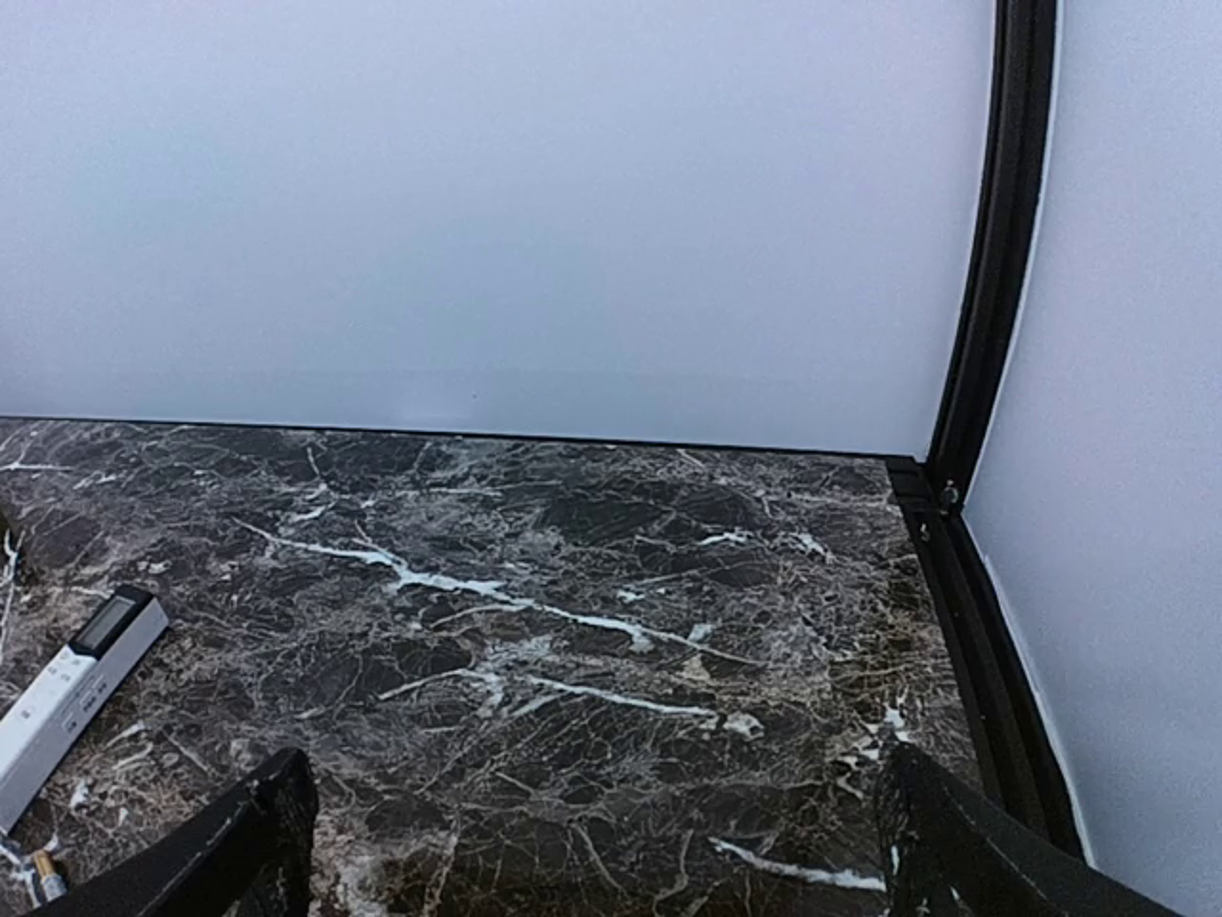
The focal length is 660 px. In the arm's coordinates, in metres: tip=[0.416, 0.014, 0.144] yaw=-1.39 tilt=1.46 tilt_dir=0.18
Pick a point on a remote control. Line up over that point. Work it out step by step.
Remote control: at (65, 692)
Where the gripper would land: below the image
Gap right in the image ≈ -0.254 m
Gap up in the image ≈ 0.083 m
Image right, in the arm's axes = (cos(yaw), sin(yaw)) = (cos(-1.39), sin(-1.39)) = (0.180, -0.984)
Image up, in the arm's axes = (-sin(yaw), cos(yaw)) = (0.984, 0.180)
Move = gap right × image right + gap up × image up = -0.254 × (0.180, -0.984) + 0.083 × (0.984, 0.180) = (0.036, 0.265) m
New position = tip + move = (0.416, 0.014) + (0.036, 0.265) = (0.452, 0.279) m
Length of the move = √(0.036² + 0.265²) = 0.267 m
Lined up before moving (within 0.02 m)? 0.267 ≥ 0.02, so no
